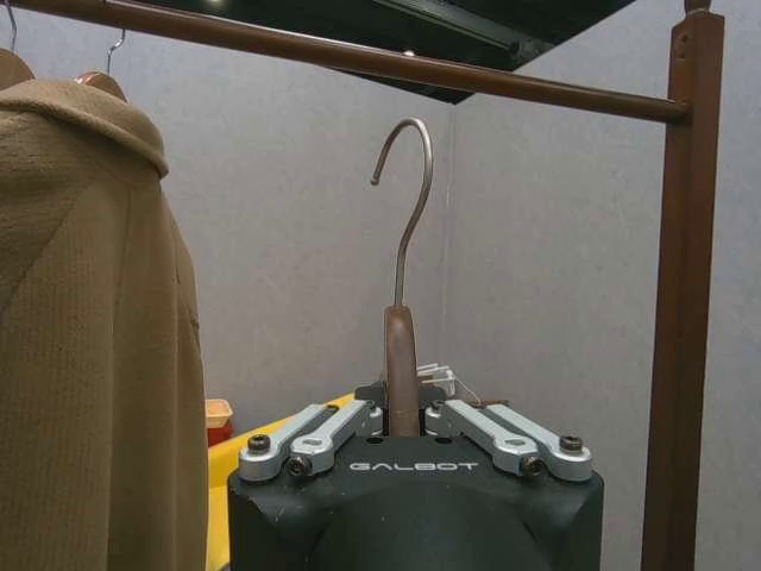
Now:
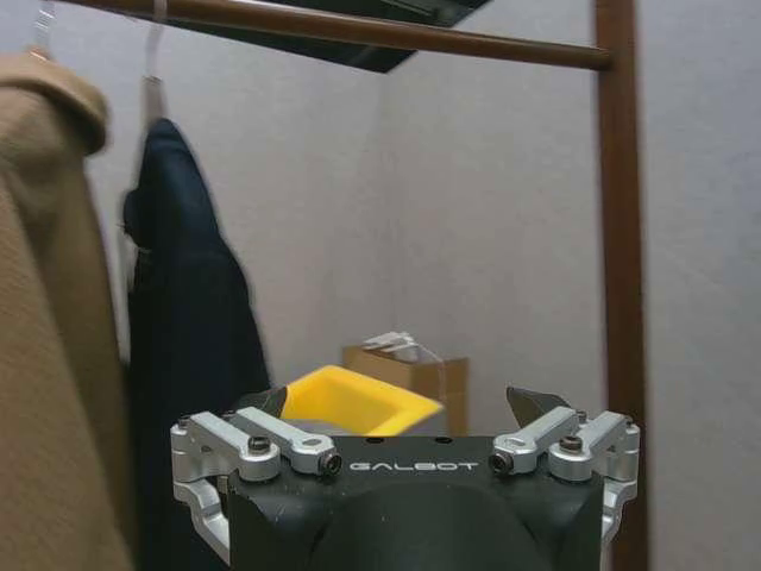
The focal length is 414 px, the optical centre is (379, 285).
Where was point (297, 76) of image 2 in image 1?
[367, 102]
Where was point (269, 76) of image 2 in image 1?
[339, 100]
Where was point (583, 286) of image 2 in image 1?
[640, 343]
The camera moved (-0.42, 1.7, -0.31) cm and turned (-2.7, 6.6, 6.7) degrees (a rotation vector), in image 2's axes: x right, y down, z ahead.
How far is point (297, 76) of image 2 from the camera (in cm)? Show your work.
Match in image 1: (367, 102)
Lens distortion: small
Corrected for the turn = (367, 102) rotated by (2.7, -6.6, -6.7) degrees = (295, 81)
Parallax in y = 81 - 76 = 5 px, too small to triangulate
Depth by eye ≈ 108.2 cm
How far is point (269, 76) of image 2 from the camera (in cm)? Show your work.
Match in image 1: (339, 100)
Lens distortion: small
Corrected for the turn = (339, 100) rotated by (2.7, -6.6, -6.7) degrees = (265, 81)
Parallax in y = 81 - 76 = 5 px, too small to triangulate
Depth by eye ≈ 104.7 cm
